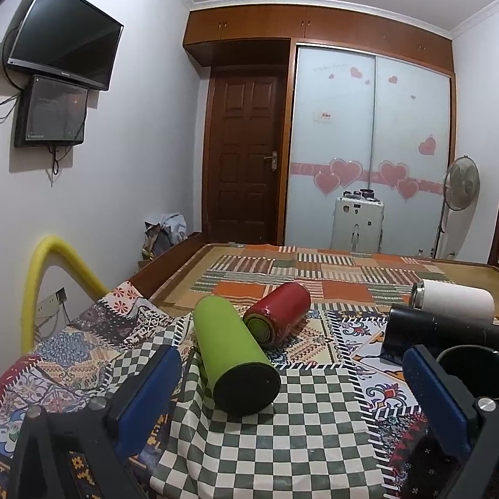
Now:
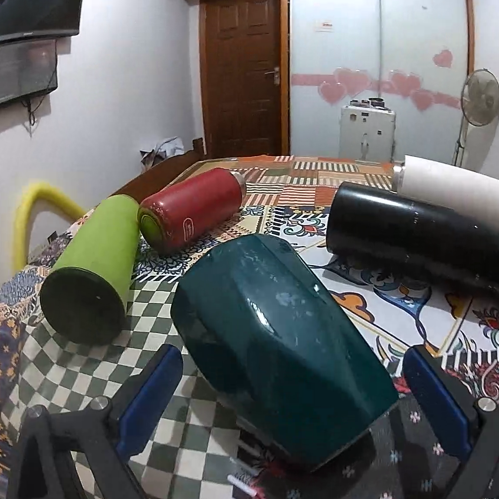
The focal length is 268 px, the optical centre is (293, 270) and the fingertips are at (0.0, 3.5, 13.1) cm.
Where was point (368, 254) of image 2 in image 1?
[406, 347]
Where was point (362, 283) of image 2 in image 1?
[403, 364]
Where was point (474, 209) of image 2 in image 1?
[465, 314]
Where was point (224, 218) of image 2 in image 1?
[298, 321]
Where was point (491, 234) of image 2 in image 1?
[476, 331]
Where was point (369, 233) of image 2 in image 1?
[409, 336]
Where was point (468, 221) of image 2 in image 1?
[464, 324]
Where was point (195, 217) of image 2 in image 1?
[291, 323]
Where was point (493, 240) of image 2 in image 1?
[477, 334]
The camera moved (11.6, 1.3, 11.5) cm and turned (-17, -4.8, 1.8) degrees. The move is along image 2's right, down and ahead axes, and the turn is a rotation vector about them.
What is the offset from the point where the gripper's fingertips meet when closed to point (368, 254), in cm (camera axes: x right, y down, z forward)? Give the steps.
Match in image 1: (406, 347)
Lens distortion: too large to triangulate
Depth ≈ 19.2 cm
Right of the camera ≈ 5.6 cm
Down from the camera ≈ -1.2 cm
Offset = (right, down, depth) - fingertips = (5.6, -1.2, 19.2) - (0.0, 3.5, 13.1) = (5.6, -4.7, 6.1) cm
Between the fingers? no
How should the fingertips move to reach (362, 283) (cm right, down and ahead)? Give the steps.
Match in image 1: (403, 364)
Lens distortion: too large to triangulate
Depth ≈ 19.9 cm
Right of the camera = (x - centre x) · depth / focal length = (362 - 293) · 19.9 / 268 = 5.1 cm
Down from the camera = (y - centre y) · depth / focal length = (283 - 270) · 19.9 / 268 = 1.0 cm
Offset = (right, down, depth) - fingertips = (5.1, 1.0, 19.9) - (0.0, 3.5, 13.1) = (5.1, -2.5, 6.8) cm
Between the fingers? no
